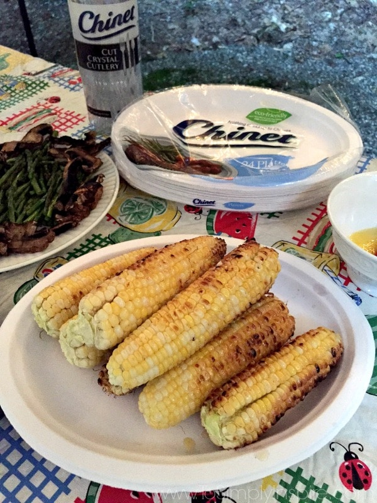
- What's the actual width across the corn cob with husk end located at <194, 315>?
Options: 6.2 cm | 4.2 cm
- 4.2 cm
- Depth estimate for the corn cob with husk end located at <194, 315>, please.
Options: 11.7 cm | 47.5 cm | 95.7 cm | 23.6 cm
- 47.5 cm
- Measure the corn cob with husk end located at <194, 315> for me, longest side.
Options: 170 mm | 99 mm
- 170 mm
